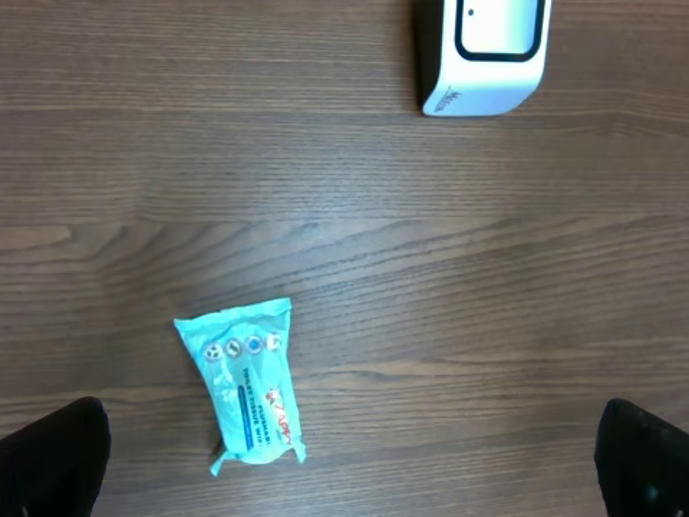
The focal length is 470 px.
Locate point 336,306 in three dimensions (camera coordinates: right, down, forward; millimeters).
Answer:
(-6, 40, 388)

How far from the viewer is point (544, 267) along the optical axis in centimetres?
43.0

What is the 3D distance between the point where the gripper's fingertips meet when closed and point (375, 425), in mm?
315

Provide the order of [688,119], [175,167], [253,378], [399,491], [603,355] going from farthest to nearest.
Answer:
[688,119], [603,355], [399,491], [175,167], [253,378]

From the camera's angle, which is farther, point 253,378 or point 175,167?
point 175,167

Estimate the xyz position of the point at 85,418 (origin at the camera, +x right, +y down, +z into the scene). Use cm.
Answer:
(-4.9, 3.1, 8.8)

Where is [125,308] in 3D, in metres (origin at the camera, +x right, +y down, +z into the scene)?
(-0.167, 0.038, 0.354)

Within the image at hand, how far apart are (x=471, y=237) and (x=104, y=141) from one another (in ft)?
1.023

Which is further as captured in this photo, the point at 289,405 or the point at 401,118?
the point at 401,118

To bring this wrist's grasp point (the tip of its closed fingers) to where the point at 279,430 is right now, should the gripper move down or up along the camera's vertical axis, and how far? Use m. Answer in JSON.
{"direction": "down", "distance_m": 0.093}

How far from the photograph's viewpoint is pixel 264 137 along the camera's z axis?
1.251 feet

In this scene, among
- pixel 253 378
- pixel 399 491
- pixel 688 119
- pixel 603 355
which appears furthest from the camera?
pixel 688 119

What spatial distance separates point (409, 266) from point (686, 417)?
32.6 cm

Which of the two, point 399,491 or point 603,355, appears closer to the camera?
point 399,491

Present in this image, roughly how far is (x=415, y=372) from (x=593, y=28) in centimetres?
37.5

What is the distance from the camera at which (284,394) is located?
35.2 centimetres

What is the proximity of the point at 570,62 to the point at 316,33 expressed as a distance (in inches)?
9.70

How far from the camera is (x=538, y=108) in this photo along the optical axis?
0.435 m

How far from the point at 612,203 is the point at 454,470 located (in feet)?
0.960

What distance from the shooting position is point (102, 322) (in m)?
0.350

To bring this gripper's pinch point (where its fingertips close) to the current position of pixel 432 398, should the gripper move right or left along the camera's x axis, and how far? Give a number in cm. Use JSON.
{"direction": "right", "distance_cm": 7.7}

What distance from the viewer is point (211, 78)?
1.229 feet

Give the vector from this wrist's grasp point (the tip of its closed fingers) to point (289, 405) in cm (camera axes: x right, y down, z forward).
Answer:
(-4.1, 7.7, 25.7)

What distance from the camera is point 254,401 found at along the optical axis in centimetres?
34.2

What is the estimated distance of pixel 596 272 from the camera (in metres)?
0.442

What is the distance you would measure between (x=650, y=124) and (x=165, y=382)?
1.677ft

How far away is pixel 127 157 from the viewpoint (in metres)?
0.359
